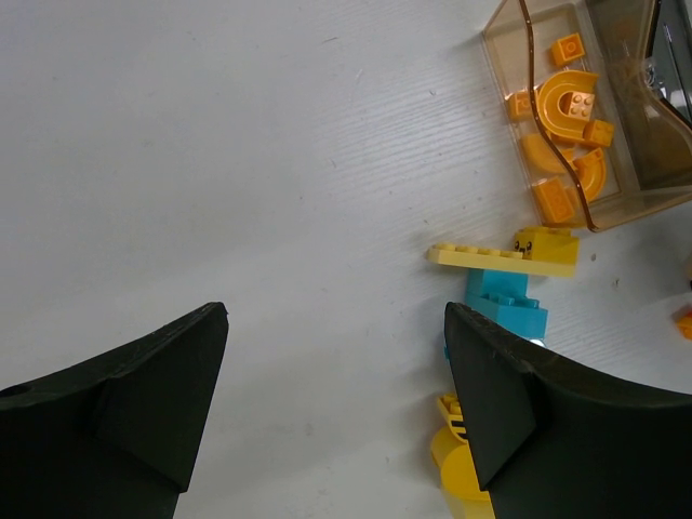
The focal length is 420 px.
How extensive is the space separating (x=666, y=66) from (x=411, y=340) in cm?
27.8

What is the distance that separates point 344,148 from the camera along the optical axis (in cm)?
30.5

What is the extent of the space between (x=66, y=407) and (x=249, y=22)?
0.30m

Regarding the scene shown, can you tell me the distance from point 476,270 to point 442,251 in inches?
1.34

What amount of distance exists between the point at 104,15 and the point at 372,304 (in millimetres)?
278

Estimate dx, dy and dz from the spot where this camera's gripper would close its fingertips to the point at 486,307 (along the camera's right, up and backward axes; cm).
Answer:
(9.5, -1.1, -12.5)

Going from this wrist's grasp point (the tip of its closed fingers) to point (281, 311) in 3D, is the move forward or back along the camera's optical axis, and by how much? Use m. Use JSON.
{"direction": "forward", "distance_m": 0.161}

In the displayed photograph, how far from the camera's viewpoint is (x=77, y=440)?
0.226 ft

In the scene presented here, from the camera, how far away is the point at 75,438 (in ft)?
0.22

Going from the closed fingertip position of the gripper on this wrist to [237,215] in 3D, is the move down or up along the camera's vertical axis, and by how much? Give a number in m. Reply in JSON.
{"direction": "up", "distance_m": 0.052}

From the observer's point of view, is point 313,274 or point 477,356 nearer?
point 477,356

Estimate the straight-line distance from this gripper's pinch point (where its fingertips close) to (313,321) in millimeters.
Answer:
165

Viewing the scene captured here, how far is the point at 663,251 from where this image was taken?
1.052ft

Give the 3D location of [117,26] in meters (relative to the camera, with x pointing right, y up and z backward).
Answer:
(-0.163, 0.168, -0.293)

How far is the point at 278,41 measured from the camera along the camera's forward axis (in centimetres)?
29.8

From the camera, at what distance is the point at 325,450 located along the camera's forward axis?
31.8 centimetres

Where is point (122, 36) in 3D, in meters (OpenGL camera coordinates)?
(-0.159, 0.161, -0.294)

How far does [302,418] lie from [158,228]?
175 millimetres

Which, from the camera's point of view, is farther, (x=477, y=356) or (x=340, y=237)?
(x=340, y=237)

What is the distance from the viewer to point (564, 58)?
29.5 centimetres

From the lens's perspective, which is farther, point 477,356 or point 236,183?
point 236,183

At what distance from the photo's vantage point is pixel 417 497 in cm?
32.4

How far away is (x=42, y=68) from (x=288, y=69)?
0.17 metres

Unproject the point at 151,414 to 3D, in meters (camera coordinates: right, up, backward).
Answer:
(-0.044, -0.033, -0.094)

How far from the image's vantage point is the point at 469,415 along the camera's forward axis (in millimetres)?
118
